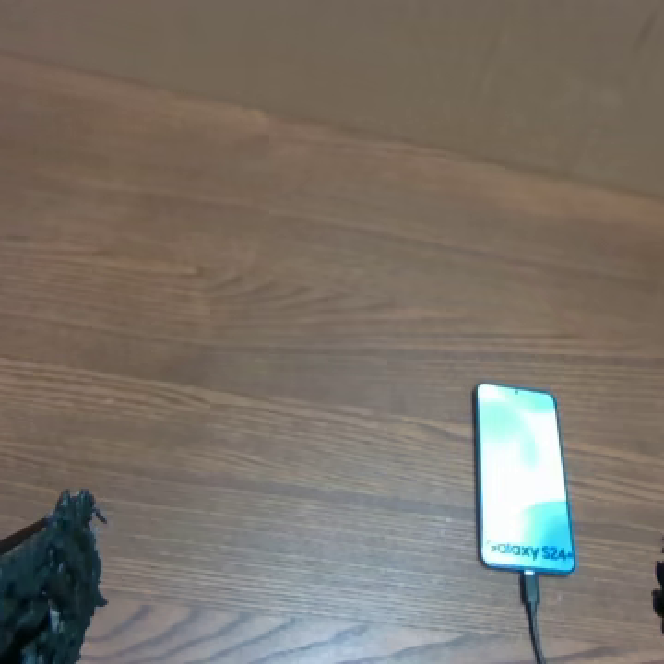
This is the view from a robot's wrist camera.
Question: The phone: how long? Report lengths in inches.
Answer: 6.0 inches

